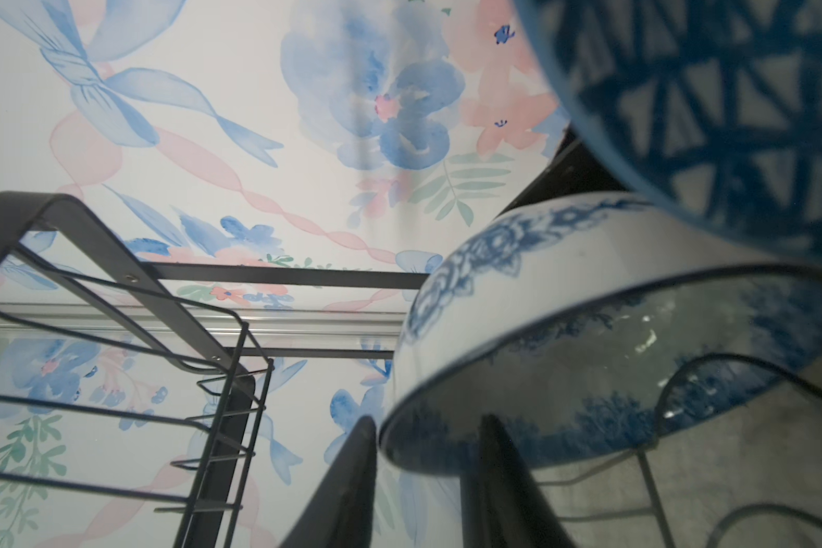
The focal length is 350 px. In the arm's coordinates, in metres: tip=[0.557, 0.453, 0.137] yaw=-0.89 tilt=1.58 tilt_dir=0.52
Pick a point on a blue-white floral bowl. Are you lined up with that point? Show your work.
Blue-white floral bowl: pixel (559, 316)
Going straight down, the gripper lands at: (811, 456)
Gap right in the picture ≈ 0.047 m (as if seen from straight overhead; perspective puts the point's pixel left of the landing spot)
Gap up in the picture ≈ -0.021 m (as if seen from straight overhead; perspective puts the point's pixel above the landing spot)
Picture right, in the arm's axes = (cos(yaw), sin(yaw)) = (cos(-0.89), sin(-0.89)) = (0.629, -0.777)
Picture up, in the arm's axes = (-sin(yaw), cos(yaw)) = (0.777, 0.629)
Move = gap right × picture right + gap up × picture up = 0.047 × (0.629, -0.777) + (-0.021) × (0.777, 0.629) = (0.013, -0.050) m
Goal = tip + move = (0.557, 0.453) + (0.013, -0.050) = (0.570, 0.403) m
Distance to move = √(0.013² + (-0.050)²) = 0.052 m
Lined up (within 0.02 m)? 0.052 ≥ 0.02, so no
